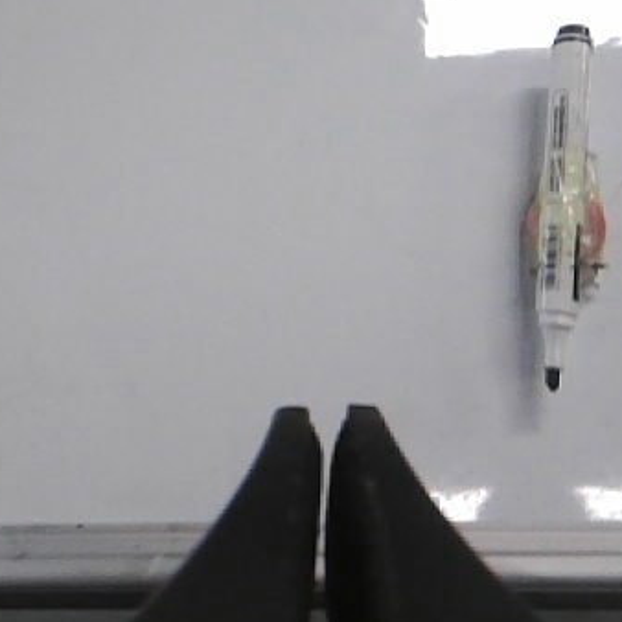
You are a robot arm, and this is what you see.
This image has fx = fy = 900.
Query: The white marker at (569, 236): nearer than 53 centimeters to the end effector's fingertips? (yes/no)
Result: Yes.
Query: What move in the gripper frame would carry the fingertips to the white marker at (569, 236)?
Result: Right by 9.0 centimeters, down by 5.0 centimeters and forward by 20.4 centimeters.
